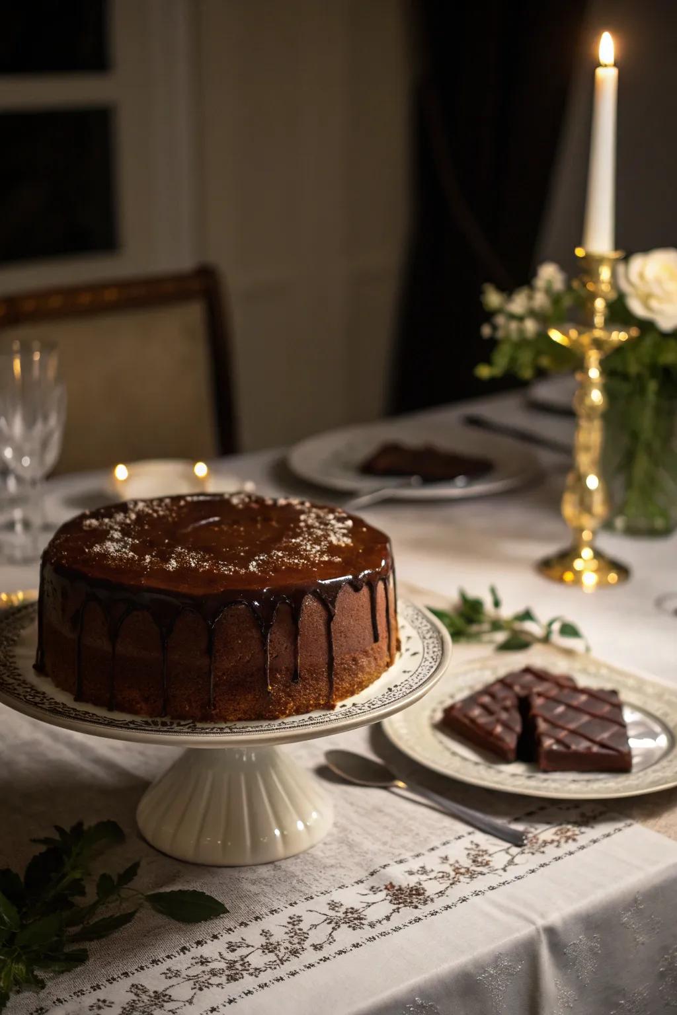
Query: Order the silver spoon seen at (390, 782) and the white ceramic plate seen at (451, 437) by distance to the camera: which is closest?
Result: silver spoon
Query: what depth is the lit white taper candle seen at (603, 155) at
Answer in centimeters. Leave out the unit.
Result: 152.4
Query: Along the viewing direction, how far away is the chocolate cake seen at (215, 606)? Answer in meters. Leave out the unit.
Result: 1.166
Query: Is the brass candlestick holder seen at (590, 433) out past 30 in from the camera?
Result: yes
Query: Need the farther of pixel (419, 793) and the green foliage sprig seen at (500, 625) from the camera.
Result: green foliage sprig seen at (500, 625)
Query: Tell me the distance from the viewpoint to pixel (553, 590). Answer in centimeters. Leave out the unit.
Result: 159.3
